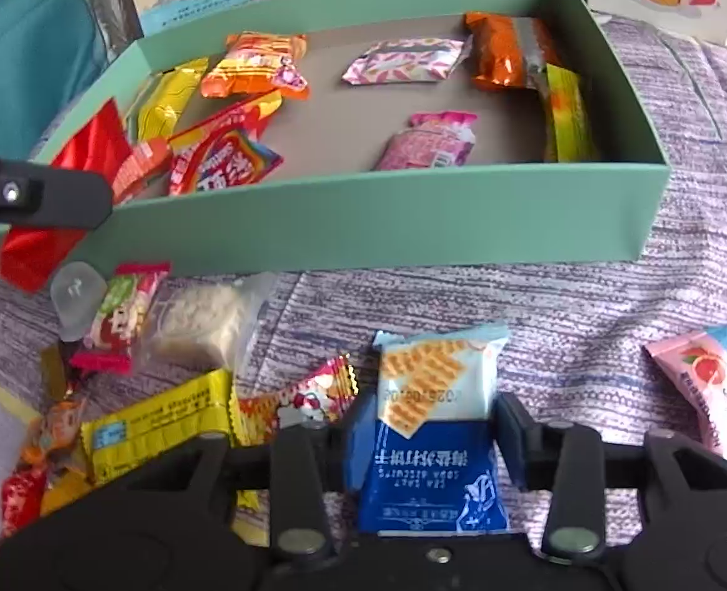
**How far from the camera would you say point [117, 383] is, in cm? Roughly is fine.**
21 centimetres.

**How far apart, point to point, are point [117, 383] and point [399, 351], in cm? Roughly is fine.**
15 centimetres.

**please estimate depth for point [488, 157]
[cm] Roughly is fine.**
23 centimetres.

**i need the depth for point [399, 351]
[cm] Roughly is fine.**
15 centimetres.

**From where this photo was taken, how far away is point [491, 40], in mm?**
265 millimetres.

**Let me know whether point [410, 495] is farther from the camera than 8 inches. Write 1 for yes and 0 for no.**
0

